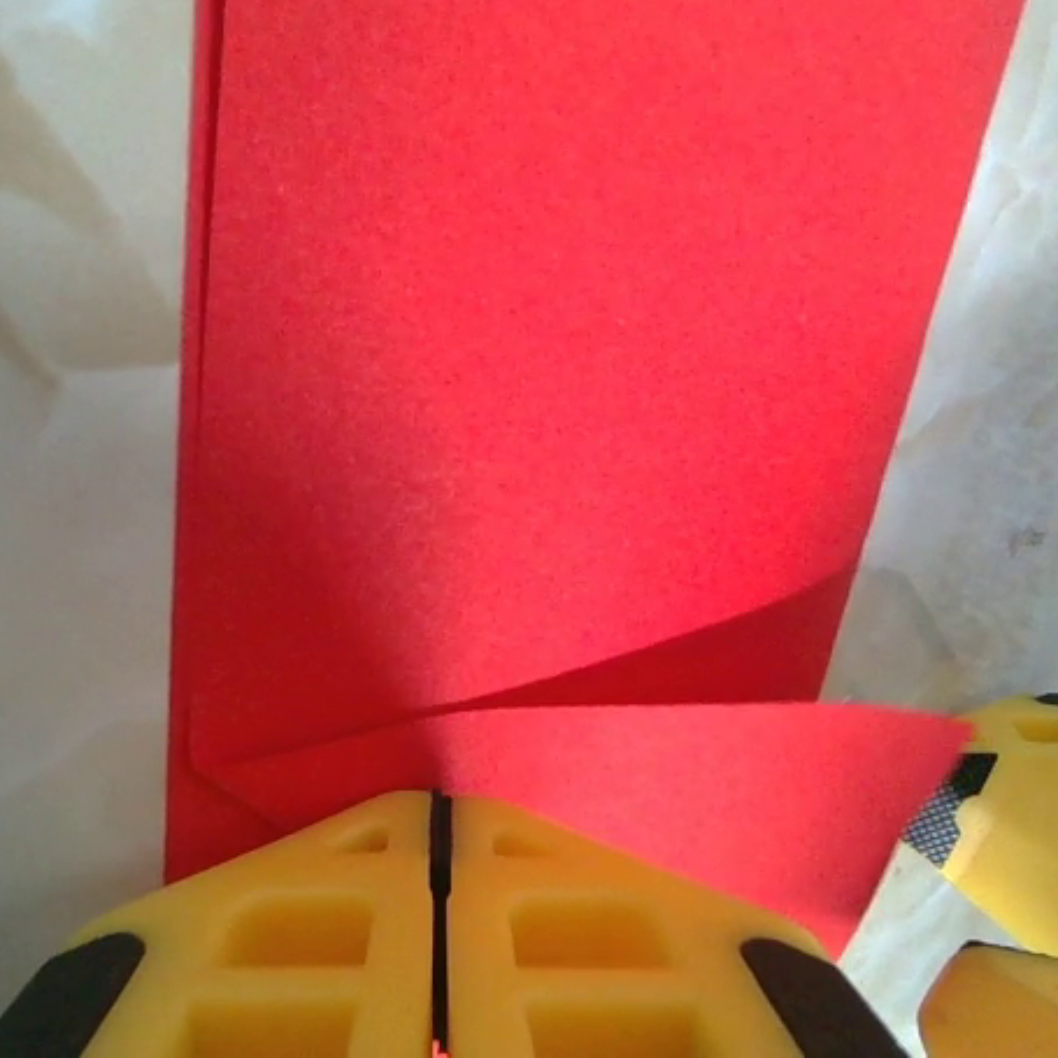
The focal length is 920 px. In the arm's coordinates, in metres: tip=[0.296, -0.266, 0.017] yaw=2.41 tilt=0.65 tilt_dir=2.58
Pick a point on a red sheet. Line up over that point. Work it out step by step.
Red sheet: at (573, 233)
Spot straight below the gripper: (425, 825)
Error right in the picture ~ 0.014 m
Error up in the picture ~ 0.059 m
Picture right, in the arm's axes = (cos(yaw), sin(yaw)) = (cos(2.41), sin(2.41)) = (-0.744, 0.668)
Picture up, in the arm's axes = (-sin(yaw), cos(yaw)) = (-0.668, -0.744)
Move = error right * picture right + error up * picture up = 0.014 * (-0.744, 0.668) + 0.059 * (-0.668, -0.744) = (-0.050, -0.035) m
New position = tip + move = (0.296, -0.266) + (-0.050, -0.035) = (0.246, -0.301) m
Distance to move = sqrt((-0.050)**2 + (-0.035)**2) = 0.061 m
Lined up already (within 0.02 m)? 0.061 >= 0.02, so no
